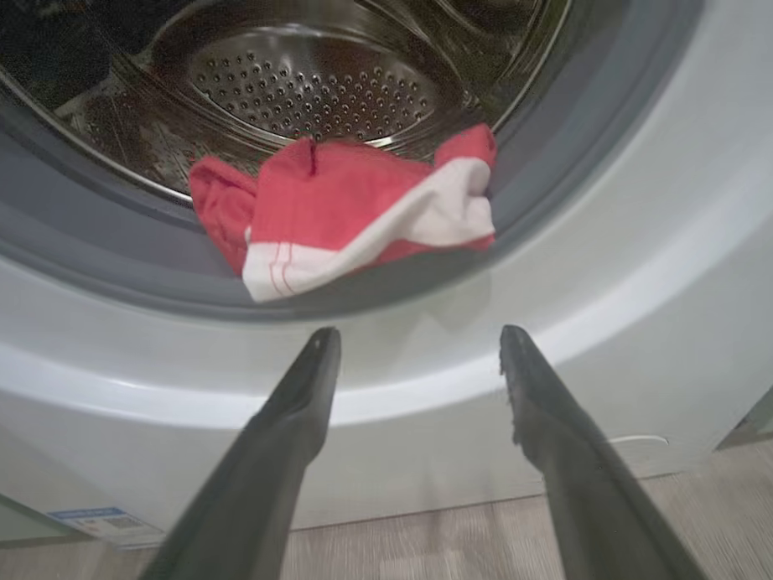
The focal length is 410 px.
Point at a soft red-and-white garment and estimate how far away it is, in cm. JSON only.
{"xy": [368, 210], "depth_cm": 17.5}
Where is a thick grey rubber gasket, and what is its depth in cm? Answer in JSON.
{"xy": [48, 251], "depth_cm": 17.6}
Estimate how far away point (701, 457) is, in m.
0.38
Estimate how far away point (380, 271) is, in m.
0.21
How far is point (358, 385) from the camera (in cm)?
26.8
